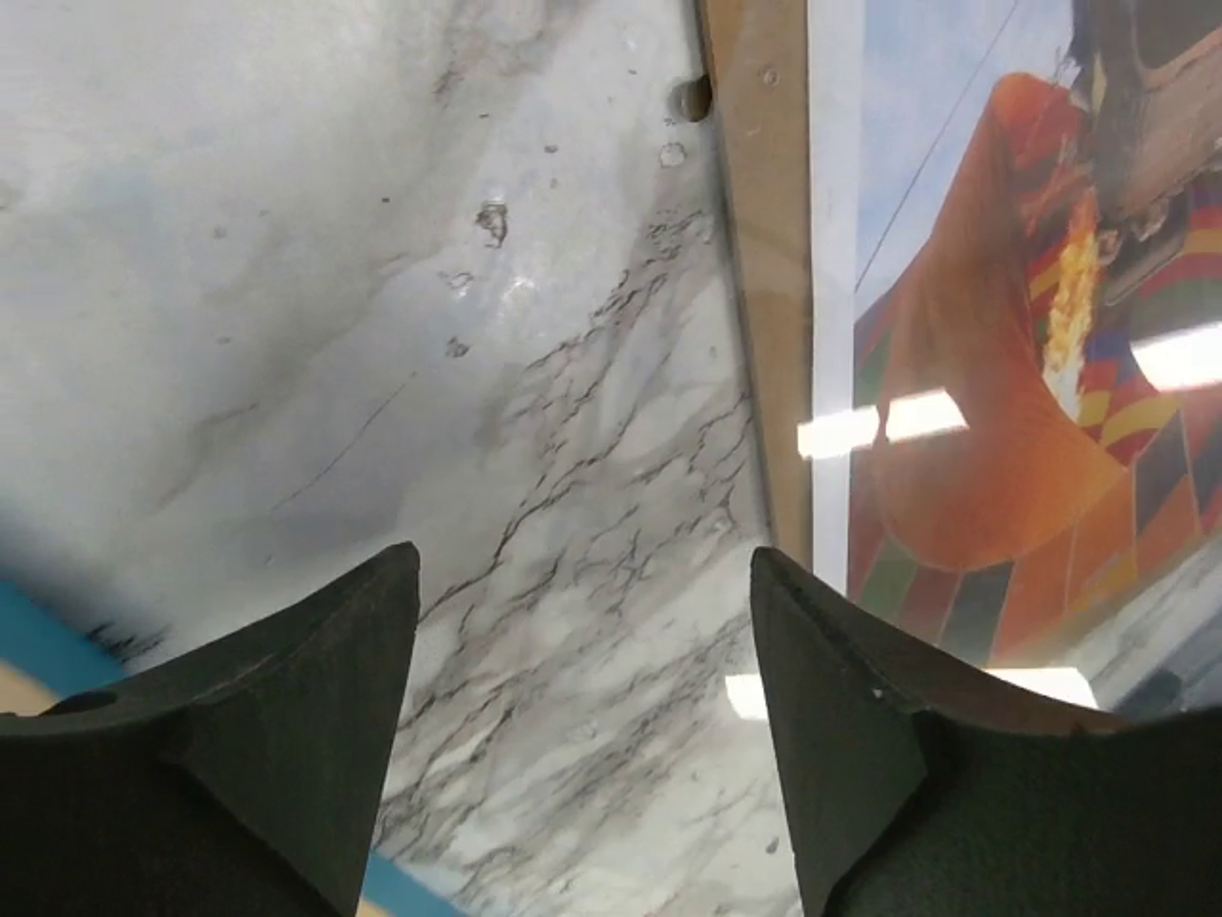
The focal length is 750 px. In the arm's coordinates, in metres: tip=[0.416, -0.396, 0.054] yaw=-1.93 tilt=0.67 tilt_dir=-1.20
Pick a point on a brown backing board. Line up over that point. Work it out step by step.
Brown backing board: pixel (753, 39)
Going straight down, the gripper lands at: (522, 501)
Offset right in the picture ≈ 0.052 m
Offset up in the picture ≈ 0.094 m
Picture right, in the arm's axes = (cos(yaw), sin(yaw)) = (cos(-1.93), sin(-1.93)) = (-0.352, -0.936)
Picture up, in the arm's axes = (-sin(yaw), cos(yaw)) = (0.936, -0.352)
Move = offset right × picture right + offset up × picture up = 0.052 × (-0.352, -0.936) + 0.094 × (0.936, -0.352) = (0.070, -0.082) m
New position = tip + move = (0.416, -0.396) + (0.070, -0.082) = (0.486, -0.478) m
Length of the move = √(0.070² + (-0.082)²) = 0.108 m
Lined up before moving (within 0.02 m)? 0.108 ≥ 0.02, so no
